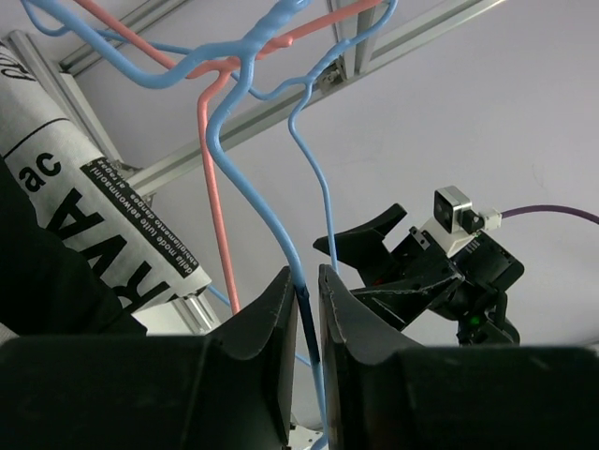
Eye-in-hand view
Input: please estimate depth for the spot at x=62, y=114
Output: around 242 mm
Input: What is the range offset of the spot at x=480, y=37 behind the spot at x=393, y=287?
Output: around 274 mm
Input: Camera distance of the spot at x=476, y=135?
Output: around 697 mm
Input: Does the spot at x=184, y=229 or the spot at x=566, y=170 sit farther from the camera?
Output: the spot at x=184, y=229
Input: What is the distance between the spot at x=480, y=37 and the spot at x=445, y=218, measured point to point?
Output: around 435 mm
